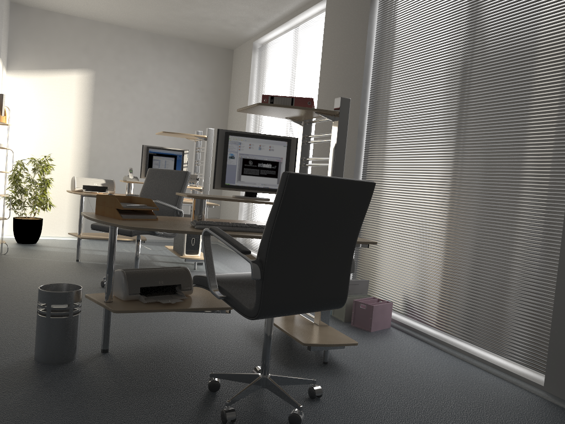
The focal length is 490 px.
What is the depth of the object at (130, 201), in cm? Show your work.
Edges: (95, 201), (155, 204)
Real size ≈ 34.3 cm
Apparent size = sqrt((155 - 95)^2 + (204 - 201)^2) = 60 px
Distance = focal length * real size / apparent size = 490 * 34.3 / 60 = 280.1 cm
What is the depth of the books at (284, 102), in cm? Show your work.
Edges: (261, 99), (314, 103)
Real size ≈ 33.8 cm
Apparent size = sqrt((314 - 261)^2 + (103 - 99)^2) = 53 px
Distance = focal length * real size / apparent size = 490 * 33.8 / 53 = 312.5 cm
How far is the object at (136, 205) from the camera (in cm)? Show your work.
Edges: (125, 206), (147, 206)
Real size ≈ 12.0 cm
Apparent size = 147 - 125 = 22 px
Distance = focal length * real size / apparent size = 490 * 12.0 / 22 = 267.3 cm
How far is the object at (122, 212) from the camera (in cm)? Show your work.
Edges: (95, 212), (156, 216)
Real size ≈ 35.4 cm
Apparent size = sqrt((156 - 95)^2 + (216 - 212)^2) = 61 px
Distance = focal length * real size / apparent size = 490 * 35.4 / 61 = 284.4 cm
